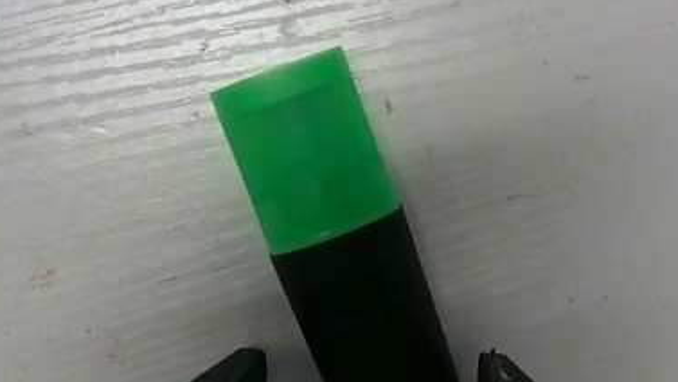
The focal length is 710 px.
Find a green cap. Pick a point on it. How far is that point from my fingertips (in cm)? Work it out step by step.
Where the fingertips would meet: at (367, 367), depth: about 14.9 cm
Green cap: at (295, 127), depth: about 12.8 cm
Ahead = object depth - fingertip depth = 12.8 - 14.9 = -2.1 cm
Right of the fingertips: about -1.2 cm
Down from the fingertips: about -4.6 cm
Distance = sqrt(ahead^2 + right^2 + down^2) = sqrt((-2.1)^2 + (-1.2)^2 + (-4.6)^2) = 5.2 cm
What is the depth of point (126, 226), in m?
0.14
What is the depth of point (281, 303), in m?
0.15
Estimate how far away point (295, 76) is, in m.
0.13
